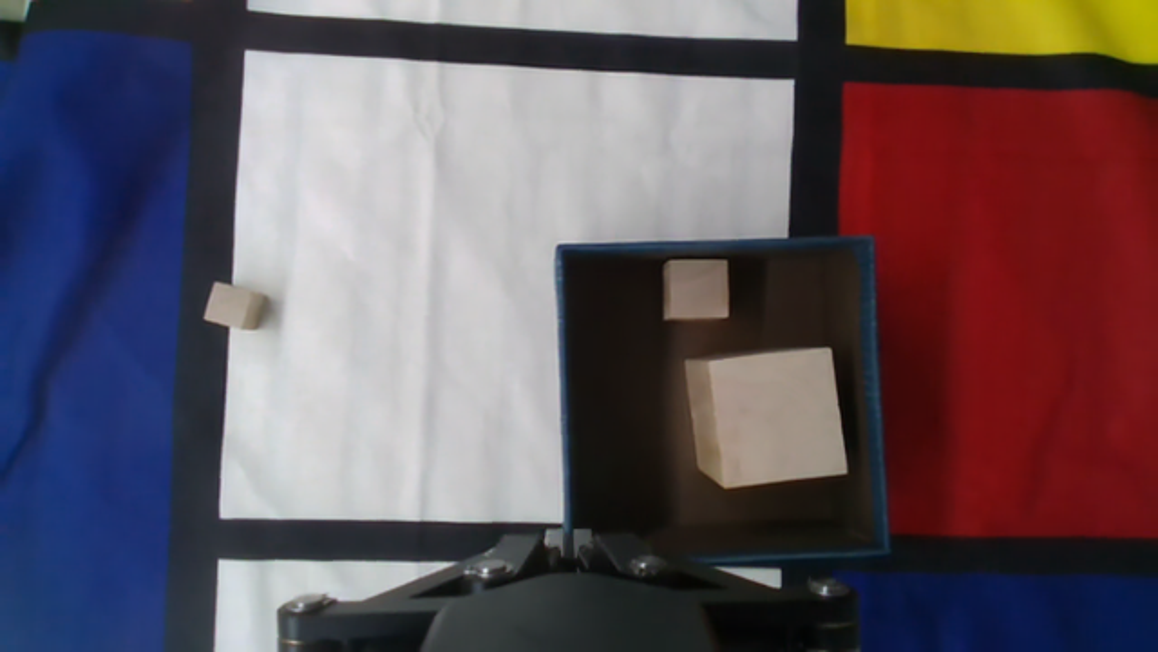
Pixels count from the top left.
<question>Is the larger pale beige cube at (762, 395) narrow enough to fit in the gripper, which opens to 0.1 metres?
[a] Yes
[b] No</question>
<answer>a</answer>
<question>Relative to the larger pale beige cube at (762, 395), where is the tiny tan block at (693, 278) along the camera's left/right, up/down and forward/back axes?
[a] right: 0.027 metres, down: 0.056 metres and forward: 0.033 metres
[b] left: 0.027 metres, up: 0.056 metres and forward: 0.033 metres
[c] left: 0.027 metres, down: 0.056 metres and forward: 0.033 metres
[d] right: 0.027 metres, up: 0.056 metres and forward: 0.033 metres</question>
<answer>b</answer>
